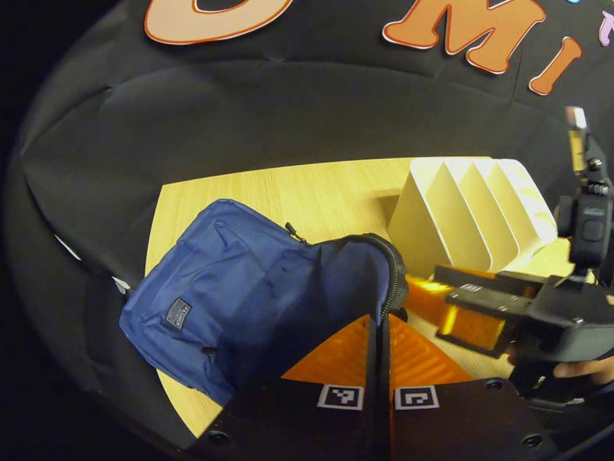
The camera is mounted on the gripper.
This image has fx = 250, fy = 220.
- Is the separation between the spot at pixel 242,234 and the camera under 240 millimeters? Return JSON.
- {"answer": false}
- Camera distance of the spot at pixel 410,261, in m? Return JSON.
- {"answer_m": 0.446}
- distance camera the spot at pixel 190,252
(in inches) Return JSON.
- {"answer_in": 14.2}
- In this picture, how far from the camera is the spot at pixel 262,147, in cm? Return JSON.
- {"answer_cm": 54.5}
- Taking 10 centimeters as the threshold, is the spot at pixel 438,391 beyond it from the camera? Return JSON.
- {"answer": false}
